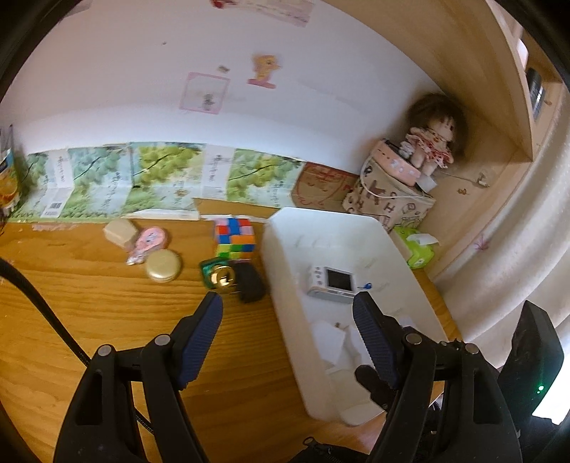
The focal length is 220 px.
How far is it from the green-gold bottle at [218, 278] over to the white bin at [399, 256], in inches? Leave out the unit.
12.5
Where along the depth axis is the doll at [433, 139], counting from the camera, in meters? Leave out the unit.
0.395
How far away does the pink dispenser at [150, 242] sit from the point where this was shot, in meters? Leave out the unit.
0.290
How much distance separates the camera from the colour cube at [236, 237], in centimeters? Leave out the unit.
31.2
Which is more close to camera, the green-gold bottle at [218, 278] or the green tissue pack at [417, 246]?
green-gold bottle
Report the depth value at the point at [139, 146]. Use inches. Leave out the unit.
12.6
